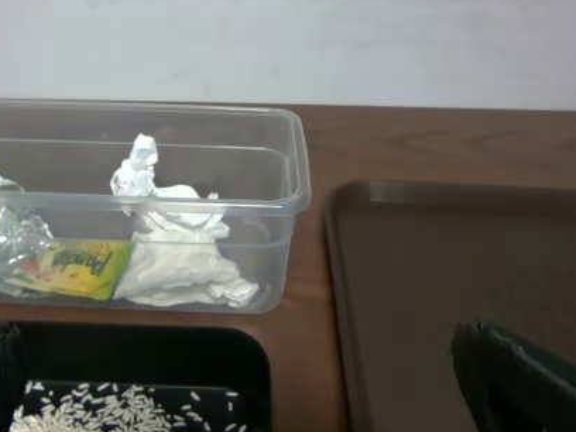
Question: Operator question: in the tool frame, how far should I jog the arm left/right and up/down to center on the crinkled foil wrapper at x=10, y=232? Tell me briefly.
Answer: Go 5.3 inches left and 2.9 inches down.

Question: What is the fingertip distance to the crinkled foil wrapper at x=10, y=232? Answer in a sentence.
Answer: Right now, the crinkled foil wrapper at x=10, y=232 is 8.6 inches from the gripper tips.

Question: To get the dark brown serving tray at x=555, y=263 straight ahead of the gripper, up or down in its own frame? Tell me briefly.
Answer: The gripper should go down.

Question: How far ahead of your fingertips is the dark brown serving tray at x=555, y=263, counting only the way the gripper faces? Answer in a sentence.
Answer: Depth-wise, along the approach, the dark brown serving tray at x=555, y=263 lies in front of the fingers by 8.6 inches.

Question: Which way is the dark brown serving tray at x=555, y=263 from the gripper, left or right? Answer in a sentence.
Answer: Relative to the gripper, the dark brown serving tray at x=555, y=263 is on the right.

